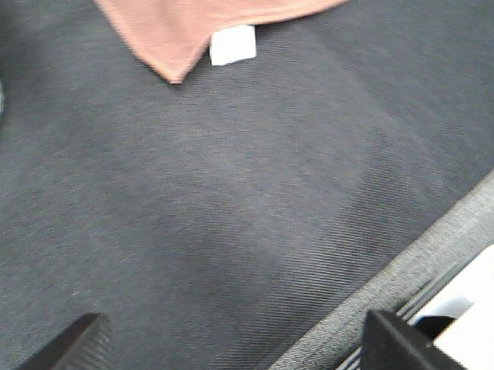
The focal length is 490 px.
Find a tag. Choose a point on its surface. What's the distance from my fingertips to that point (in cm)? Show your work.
Where the fingertips would meet: pixel (234, 346), depth ≈ 12.1 cm
Tag: pixel (234, 45), depth ≈ 36.8 cm
Ahead = object depth - fingertip depth = 36.8 - 12.1 = 24.7 cm
Right of the fingertips ≈ 0.0 cm
Down from the fingertips ≈ -16.0 cm
Total distance = √(ahead² + right² + down²) = √(24.7² + 0.0² + (-16.0)²) = 29.4 cm
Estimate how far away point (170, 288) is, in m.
0.320
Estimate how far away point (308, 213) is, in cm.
33.8
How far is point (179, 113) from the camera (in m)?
0.355
